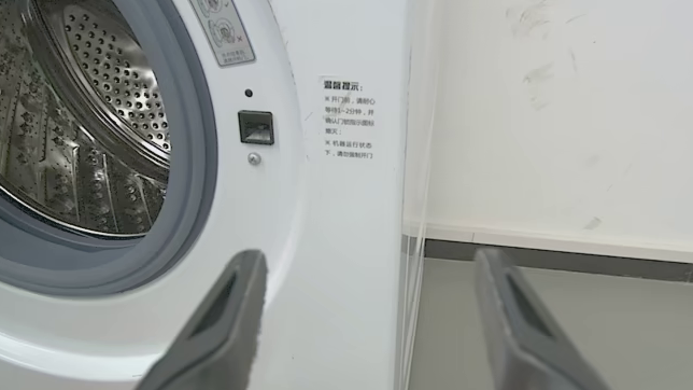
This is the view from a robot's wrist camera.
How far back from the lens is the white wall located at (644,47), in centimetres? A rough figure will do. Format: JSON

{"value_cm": 80}

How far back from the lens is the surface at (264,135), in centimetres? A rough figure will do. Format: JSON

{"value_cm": 35}

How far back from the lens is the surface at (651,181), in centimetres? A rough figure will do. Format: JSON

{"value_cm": 88}

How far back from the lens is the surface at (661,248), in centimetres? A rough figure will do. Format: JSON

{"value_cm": 92}

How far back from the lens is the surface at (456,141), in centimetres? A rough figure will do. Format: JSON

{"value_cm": 93}

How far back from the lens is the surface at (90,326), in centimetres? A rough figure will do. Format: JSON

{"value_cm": 48}

